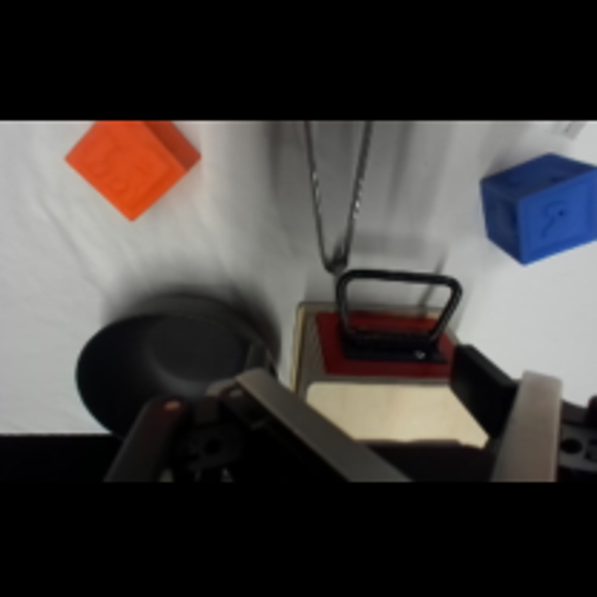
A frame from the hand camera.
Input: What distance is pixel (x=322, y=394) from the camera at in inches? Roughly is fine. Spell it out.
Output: Ten inches
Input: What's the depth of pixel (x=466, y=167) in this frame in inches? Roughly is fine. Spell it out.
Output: Eleven inches
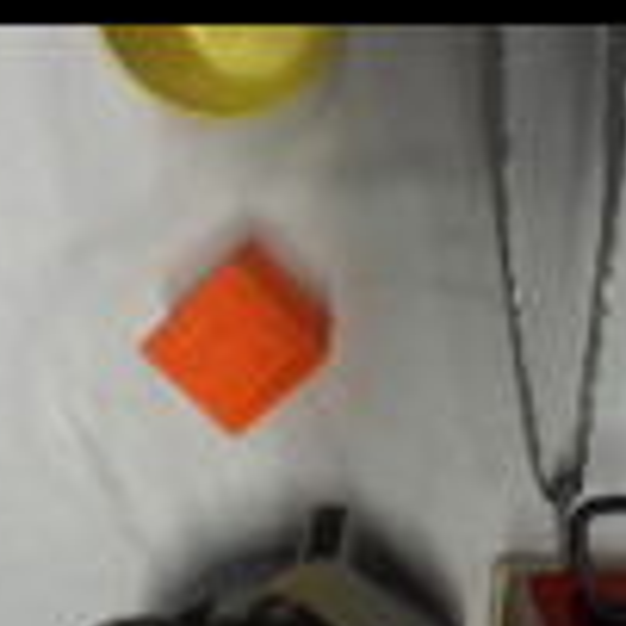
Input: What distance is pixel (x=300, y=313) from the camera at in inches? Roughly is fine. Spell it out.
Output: Thirteen inches
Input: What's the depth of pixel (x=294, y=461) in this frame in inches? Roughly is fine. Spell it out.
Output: Fifteen inches
